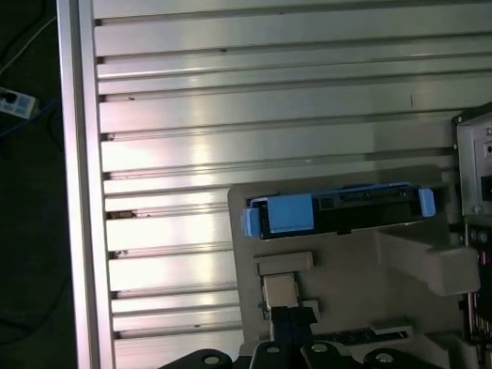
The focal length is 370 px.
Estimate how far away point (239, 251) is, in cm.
36.8
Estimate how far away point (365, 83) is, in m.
0.388
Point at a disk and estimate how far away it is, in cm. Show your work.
Position in the image: (339, 213)
Opposite edges: (243, 221), (434, 200)
Size in the image = sqrt((434 - 243)^2 + (221 - 200)^2) = 192 px
Real size ≈ 11.1 cm
Depth = focal length * real size / size in the image = 370 * 11.1 / 192 = 21.4 cm
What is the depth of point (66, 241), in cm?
118.1
